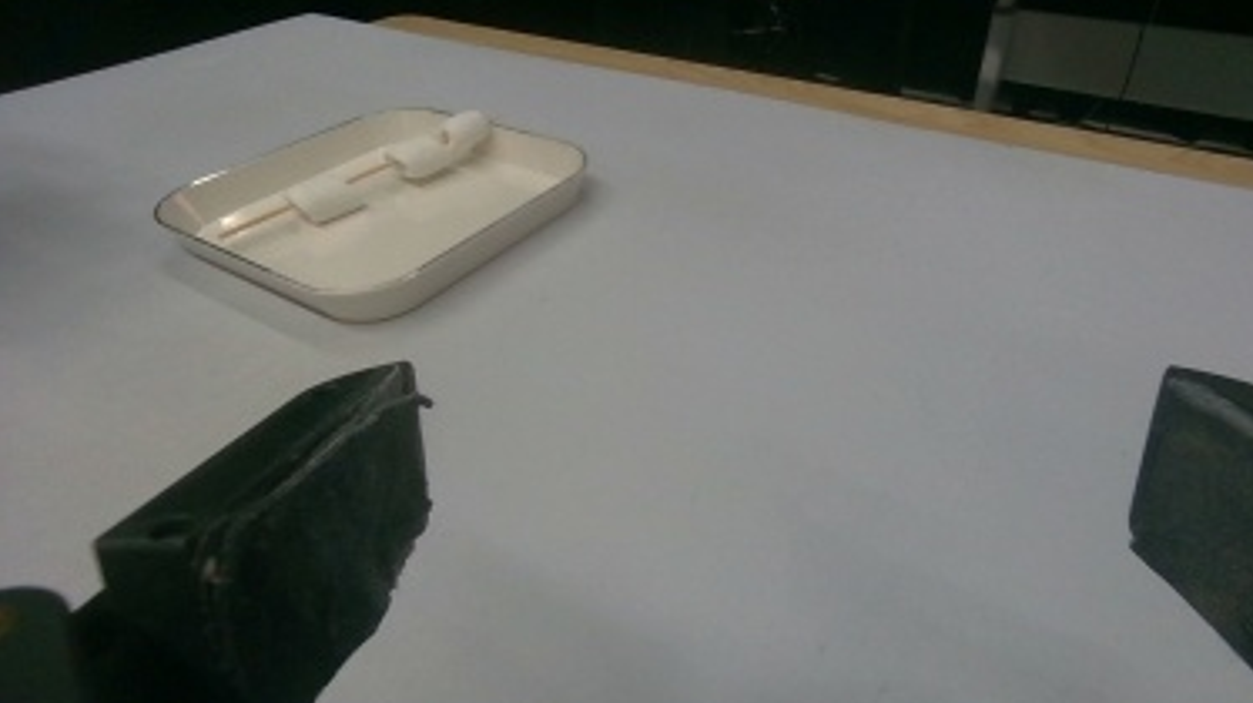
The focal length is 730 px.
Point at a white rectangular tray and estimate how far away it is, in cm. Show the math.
Location: (360, 266)
Edge pixels: (235, 272), (559, 144)
Size in pixels = sqrt((559 - 235)^2 + (272 - 144)^2) = 348 px
Physical size ≈ 15.5 cm
Distance from the camera = focal length * physical size / size in pixels = 730 * 15.5 / 348 = 32.5 cm
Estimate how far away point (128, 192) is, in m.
0.367
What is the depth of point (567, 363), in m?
0.258
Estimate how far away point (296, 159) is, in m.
0.364
